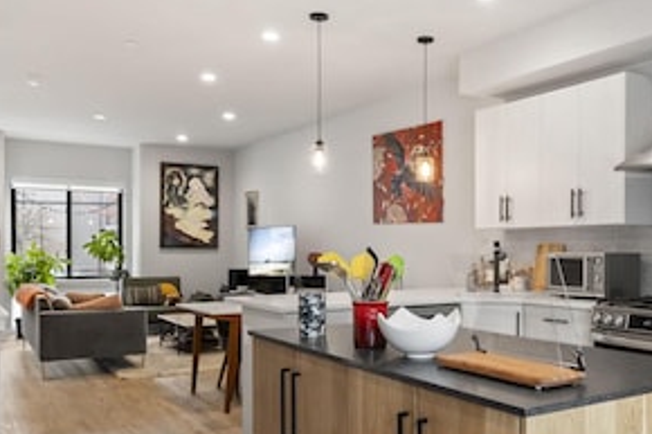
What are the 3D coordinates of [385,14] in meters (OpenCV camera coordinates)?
(0.40, -1.31, 4.54)

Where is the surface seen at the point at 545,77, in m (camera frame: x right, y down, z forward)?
(1.54, -0.97, 4.75)

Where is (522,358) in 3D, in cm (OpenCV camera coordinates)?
(58, 41, 197)

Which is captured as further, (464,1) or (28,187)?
(28,187)

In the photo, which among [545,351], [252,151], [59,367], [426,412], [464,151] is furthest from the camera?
[252,151]

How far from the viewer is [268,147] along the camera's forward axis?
10109 millimetres

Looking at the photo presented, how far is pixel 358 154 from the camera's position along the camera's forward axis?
7722 millimetres

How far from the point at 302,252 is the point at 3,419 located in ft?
13.7

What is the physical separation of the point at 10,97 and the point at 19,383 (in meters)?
2.88

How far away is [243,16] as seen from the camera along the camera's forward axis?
4.70m

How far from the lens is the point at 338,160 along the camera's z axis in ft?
26.8

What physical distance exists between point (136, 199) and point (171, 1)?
6942mm

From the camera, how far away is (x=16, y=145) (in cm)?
1061

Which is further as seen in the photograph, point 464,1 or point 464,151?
point 464,151

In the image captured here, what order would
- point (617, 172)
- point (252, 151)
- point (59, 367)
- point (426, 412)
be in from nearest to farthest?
point (426, 412), point (617, 172), point (59, 367), point (252, 151)

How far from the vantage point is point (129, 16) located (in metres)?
4.81

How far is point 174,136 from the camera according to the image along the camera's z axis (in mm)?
10067

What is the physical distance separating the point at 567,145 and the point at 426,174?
3.57 ft

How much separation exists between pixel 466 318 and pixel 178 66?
328 centimetres

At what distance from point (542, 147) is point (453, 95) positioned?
166 centimetres

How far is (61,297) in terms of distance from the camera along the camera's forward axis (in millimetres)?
7389

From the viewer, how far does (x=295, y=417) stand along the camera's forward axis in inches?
99.4

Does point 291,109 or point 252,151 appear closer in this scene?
point 291,109
